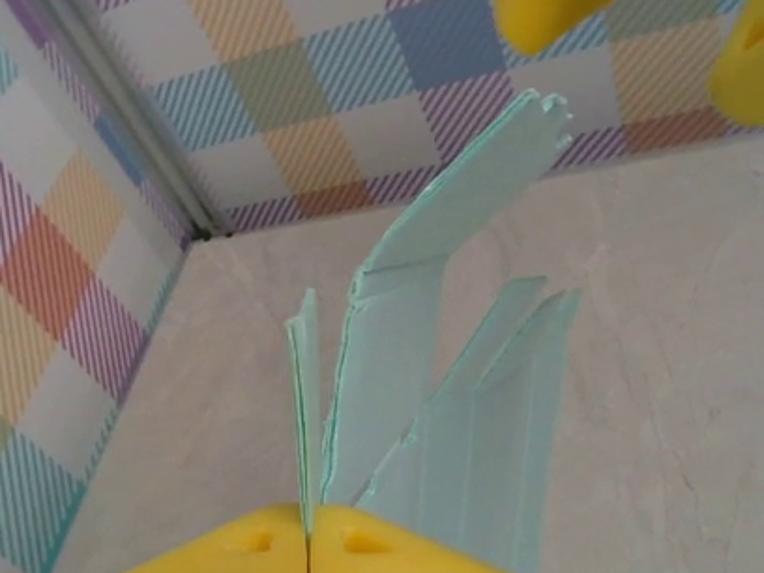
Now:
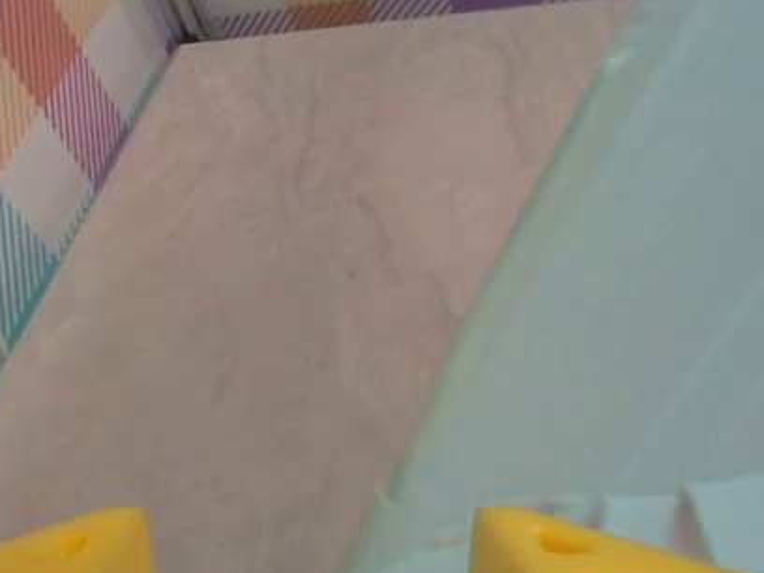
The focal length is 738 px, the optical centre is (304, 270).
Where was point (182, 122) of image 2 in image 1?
[196, 330]
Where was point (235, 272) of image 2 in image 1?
[249, 501]
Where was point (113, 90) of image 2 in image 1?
[129, 302]
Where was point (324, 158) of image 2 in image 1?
[330, 366]
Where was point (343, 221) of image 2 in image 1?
hidden
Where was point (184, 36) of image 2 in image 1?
[196, 232]
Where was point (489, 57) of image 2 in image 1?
[484, 243]
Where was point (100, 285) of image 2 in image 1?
[122, 518]
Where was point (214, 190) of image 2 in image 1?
[227, 406]
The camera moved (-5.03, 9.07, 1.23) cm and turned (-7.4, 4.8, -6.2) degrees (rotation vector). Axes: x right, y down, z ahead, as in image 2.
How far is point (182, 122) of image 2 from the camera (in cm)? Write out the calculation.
Same point in image 1: (196, 330)
Lens distortion: small
With the camera's turn undone = (196, 330) rotated by (7.4, -4.8, 6.2) degrees = (131, 219)
Parallax in y = 219 − 122 = 97 px
Pixels from centre = 219 − 270 = -51 px
Depth = (focal length × move down − pixels from centre × move ahead) / parallax = (738 × 9.07 − (-51) × 1.23) / 97 = (6693.66 − (-62.73)) / 97 = 6756.39 / 97 = 69.7 cm
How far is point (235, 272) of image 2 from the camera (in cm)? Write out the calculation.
Same point in image 1: (249, 501)
Lens distortion: small
With the camera's turn undone = (249, 501) rotated by (7.4, -4.8, 6.2) degrees = (170, 392)
Parallax in y = 392 − 272 = 120 px
Pixels from centre = 392 − 270 = 122 px
Depth = (focal length × move down − pixels from centre × move ahead) / parallax = (738 × 9.07 − 122 × 1.23) / 120 = (6693.66 − 150.06) / 120 = 6543.6 / 120 = 54.5 cm
